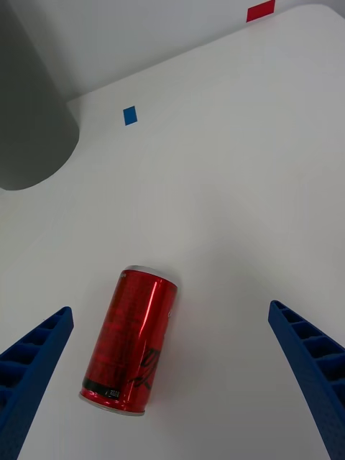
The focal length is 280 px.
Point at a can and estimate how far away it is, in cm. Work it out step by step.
Position in the image: (131, 340)
Opposite edges: (101, 330), (162, 348)
Span in pixels = sqrt((162 - 101)^2 + (348 - 330)^2) = 64 px
True span ≈ 5.0 cm
Depth = focal length * true span / span in pixels = 280 * 5.0 / 64 = 21.9 cm
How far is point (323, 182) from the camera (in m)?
0.283
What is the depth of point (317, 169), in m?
0.291
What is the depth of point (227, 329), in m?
0.242
